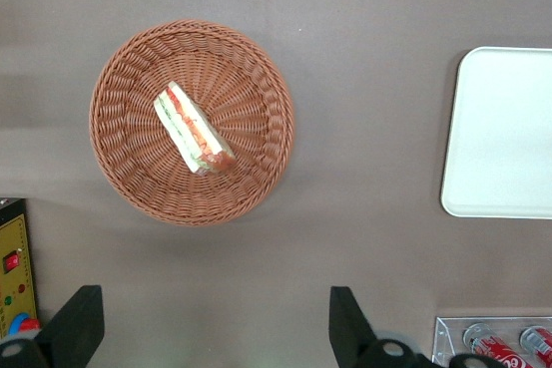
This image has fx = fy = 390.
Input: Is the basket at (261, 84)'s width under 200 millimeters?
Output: no
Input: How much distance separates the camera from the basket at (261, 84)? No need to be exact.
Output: The camera is 565 millimeters from the basket at (261, 84).
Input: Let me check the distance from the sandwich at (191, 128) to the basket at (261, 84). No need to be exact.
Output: approx 129 millimeters
